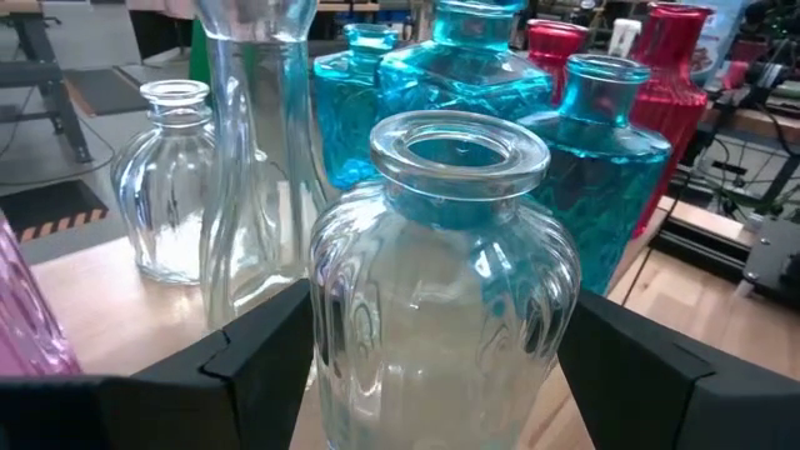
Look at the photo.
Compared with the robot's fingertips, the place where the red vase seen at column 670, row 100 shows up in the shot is higher.
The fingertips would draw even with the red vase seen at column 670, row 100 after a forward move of 12.0 cm.
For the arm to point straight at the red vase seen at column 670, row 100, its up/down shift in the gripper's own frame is 4.7 cm up.
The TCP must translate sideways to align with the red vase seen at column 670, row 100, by 12.7 cm to the right.
